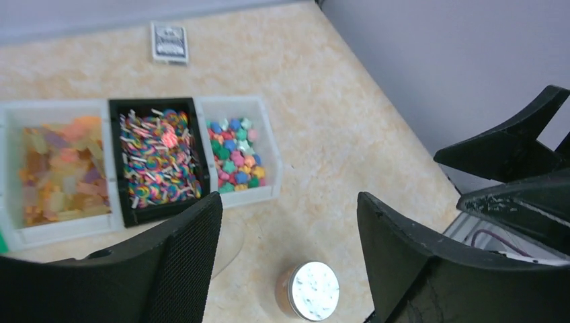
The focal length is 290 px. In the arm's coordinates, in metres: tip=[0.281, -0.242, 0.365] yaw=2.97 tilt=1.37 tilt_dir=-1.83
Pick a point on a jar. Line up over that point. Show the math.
Jar: at (307, 291)
Where the gripper would land: (202, 274)
Offset right in the picture ≈ 0.144 m
Offset up in the picture ≈ -0.024 m
Picture right, in the arm's axes = (cos(yaw), sin(yaw)) = (cos(2.97), sin(2.97)) = (-0.985, 0.171)
Picture up, in the arm's axes = (-sin(yaw), cos(yaw)) = (-0.171, -0.985)
Move = offset right × picture right + offset up × picture up = 0.144 × (-0.985, 0.171) + (-0.024) × (-0.171, -0.985) = (-0.138, 0.048) m
Goal = tip + move = (0.281, -0.242) + (-0.138, 0.048) = (0.143, -0.194) m
Distance to move = √((-0.138)² + 0.048²) = 0.146 m
Lined up to begin with (within 0.02 m)? 0.146 ≥ 0.02, so no
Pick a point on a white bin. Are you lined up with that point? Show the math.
White bin: at (22, 114)
Where the gripper would land: (202, 274)
Offset right in the picture ≈ -0.265 m
Offset up in the picture ≈ 0.178 m
Picture right, in the arm's axes = (cos(yaw), sin(yaw)) = (cos(2.97), sin(2.97)) = (-0.985, 0.171)
Picture up, in the arm's axes = (-sin(yaw), cos(yaw)) = (-0.171, -0.985)
Move = offset right × picture right + offset up × picture up = -0.265 × (-0.985, 0.171) + 0.178 × (-0.171, -0.985) = (0.231, -0.221) m
Goal = tip + move = (0.281, -0.242) + (0.231, -0.221) = (0.512, -0.463) m
Distance to move = √(0.231² + (-0.221)²) = 0.320 m
Lined up (within 0.02 m)? 0.320 ≥ 0.02, so no
